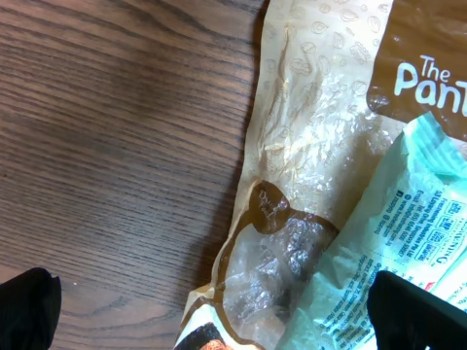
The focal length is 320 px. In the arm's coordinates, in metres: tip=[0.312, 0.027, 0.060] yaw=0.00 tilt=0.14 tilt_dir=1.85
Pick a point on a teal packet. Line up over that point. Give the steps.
Teal packet: pixel (430, 210)
Going straight down, the gripper lands at: (209, 198)
Offset right in the picture ≈ 0.066 m
Offset up in the picture ≈ 0.024 m (measured in the arm's xy plane; from this camera angle, the point appears below the landing spot)
Picture right, in the arm's axes = (cos(yaw), sin(yaw)) = (cos(0.00), sin(0.00)) = (1.000, 0.000)
Picture up, in the arm's axes = (-sin(yaw), cos(yaw)) = (0.000, 1.000)
Move = offset right * picture right + offset up * picture up = 0.066 * (1.000, 0.000) + 0.024 * (0.000, 1.000) = (0.066, 0.024) m
Target = tip + move = (0.312, 0.027) + (0.066, 0.024) = (0.378, 0.051) m
Length of the move = sqrt(0.066^2 + 0.024^2) = 0.070 m
Lined up already (within 0.02 m)? 0.070 >= 0.02, so no
